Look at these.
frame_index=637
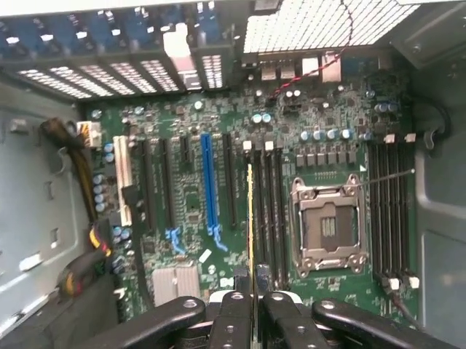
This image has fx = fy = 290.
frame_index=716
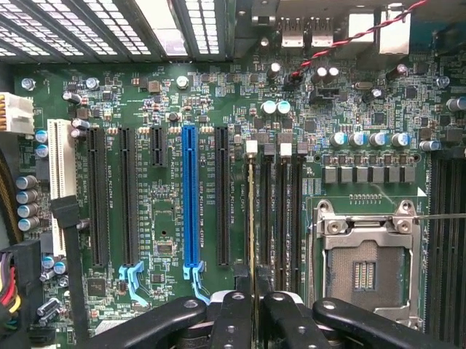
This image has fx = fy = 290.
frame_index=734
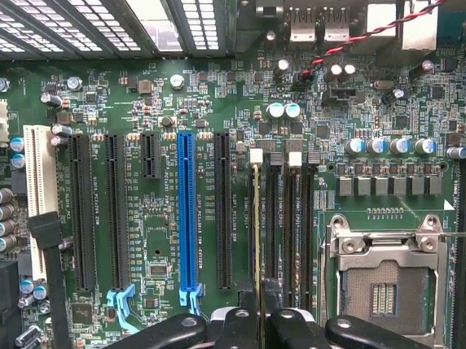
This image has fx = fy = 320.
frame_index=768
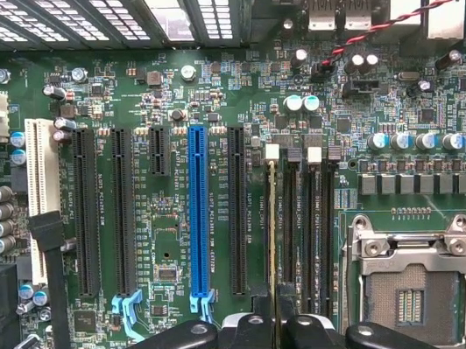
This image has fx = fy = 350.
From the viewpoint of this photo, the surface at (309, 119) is 18.5 cm away.
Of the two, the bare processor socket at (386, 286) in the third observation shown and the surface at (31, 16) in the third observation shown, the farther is the bare processor socket at (386, 286) in the third observation shown.
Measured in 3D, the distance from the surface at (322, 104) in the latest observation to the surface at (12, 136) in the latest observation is 16.4 cm.
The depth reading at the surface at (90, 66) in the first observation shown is 18.9 cm.
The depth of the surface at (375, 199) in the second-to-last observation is 18.8 cm.
